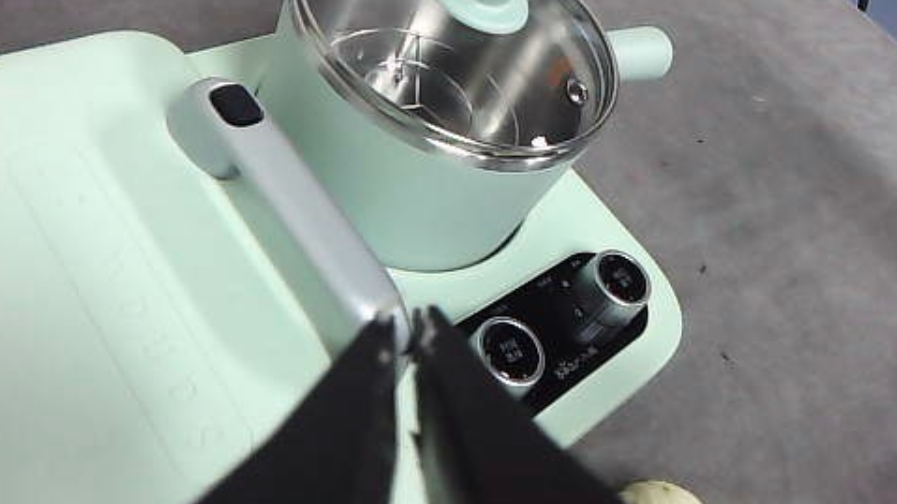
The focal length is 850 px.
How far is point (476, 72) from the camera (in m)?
0.40
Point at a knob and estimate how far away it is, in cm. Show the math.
Location: (508, 345)
Opposite edges: (483, 324), (538, 379)
Span in pixels = √((538 - 483)² + (379 - 324)²) = 78 px
True span ≈ 3.2 cm
Distance from the camera = focal length · true span / span in pixels = 850 · 3.2 / 78 = 34.9 cm
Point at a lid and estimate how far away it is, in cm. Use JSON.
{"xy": [437, 23], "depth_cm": 39.2}
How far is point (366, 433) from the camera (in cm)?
8.7
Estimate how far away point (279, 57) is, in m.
0.38
